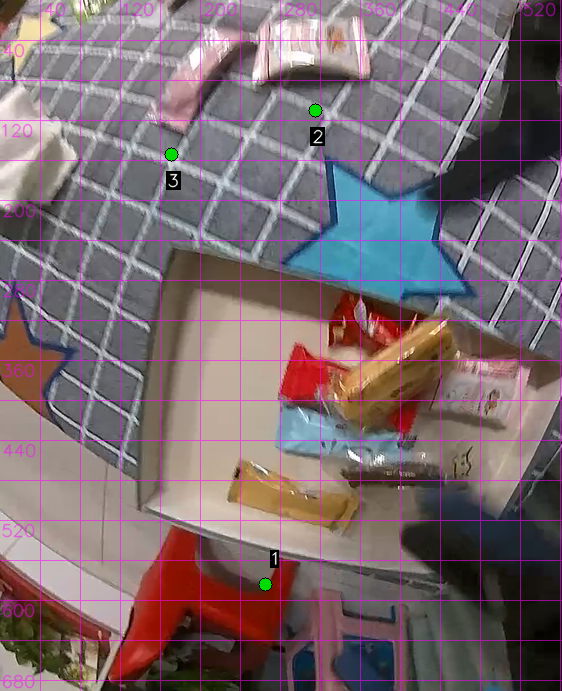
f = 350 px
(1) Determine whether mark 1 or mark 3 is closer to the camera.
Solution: mark 3
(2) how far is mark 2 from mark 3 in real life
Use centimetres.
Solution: 10.9cm
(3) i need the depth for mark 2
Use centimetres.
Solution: 21.0cm
